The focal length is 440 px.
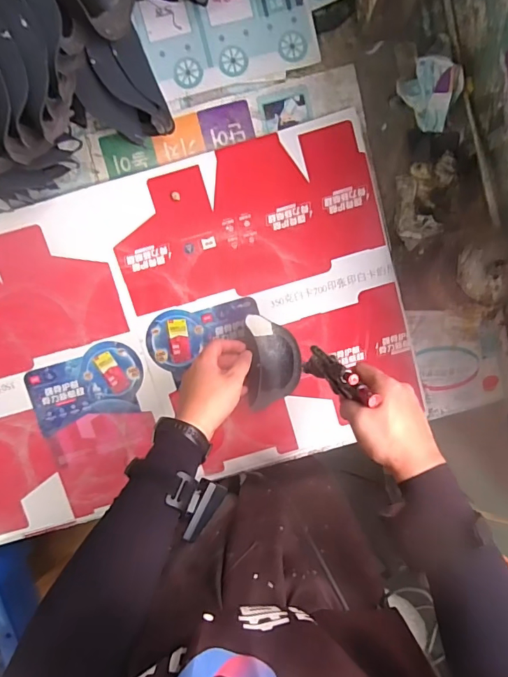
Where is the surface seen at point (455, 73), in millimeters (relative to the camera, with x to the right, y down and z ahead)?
(275, -353, 630)

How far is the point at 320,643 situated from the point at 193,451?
249 millimetres

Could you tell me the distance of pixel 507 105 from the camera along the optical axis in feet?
1.988

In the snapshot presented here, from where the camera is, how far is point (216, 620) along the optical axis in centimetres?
29.7

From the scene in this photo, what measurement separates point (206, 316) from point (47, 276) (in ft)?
0.780

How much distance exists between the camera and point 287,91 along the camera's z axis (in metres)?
0.680

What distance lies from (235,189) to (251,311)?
17.6cm

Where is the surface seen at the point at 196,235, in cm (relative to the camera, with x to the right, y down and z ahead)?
(-8.2, -14.6, 67.9)

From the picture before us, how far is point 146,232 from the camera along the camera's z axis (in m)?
0.679

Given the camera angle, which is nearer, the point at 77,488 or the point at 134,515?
the point at 134,515

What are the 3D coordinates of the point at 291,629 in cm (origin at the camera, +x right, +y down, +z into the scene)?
(2.6, 20.8, 29.0)

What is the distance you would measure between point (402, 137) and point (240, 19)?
28.2 cm

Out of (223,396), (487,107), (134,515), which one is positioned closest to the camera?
(134,515)

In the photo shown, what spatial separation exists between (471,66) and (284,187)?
30.7 centimetres

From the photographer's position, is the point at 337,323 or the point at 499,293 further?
the point at 337,323

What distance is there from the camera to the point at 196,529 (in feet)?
1.550

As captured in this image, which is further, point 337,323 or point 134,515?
point 337,323

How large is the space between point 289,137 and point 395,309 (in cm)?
29.5

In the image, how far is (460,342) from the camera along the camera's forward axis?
2.209 feet

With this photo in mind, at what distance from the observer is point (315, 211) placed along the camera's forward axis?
2.226ft

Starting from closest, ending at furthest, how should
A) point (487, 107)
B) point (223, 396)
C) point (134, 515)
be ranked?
point (134, 515) → point (223, 396) → point (487, 107)

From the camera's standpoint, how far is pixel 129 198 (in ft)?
2.220

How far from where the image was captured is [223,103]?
684 mm
